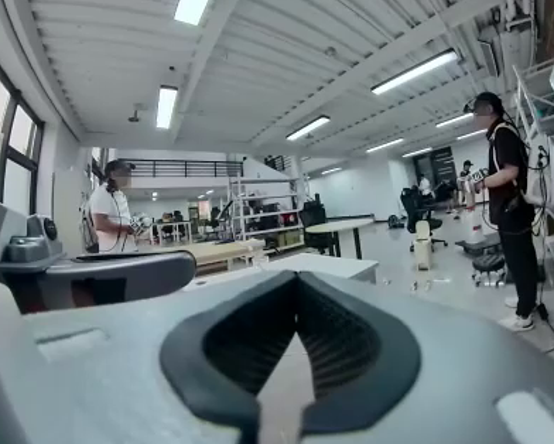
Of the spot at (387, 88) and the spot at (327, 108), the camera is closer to the spot at (387, 88).
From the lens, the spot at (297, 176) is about 4.5 meters away.
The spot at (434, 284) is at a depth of 2.0 meters.
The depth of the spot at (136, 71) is 1.9 meters.
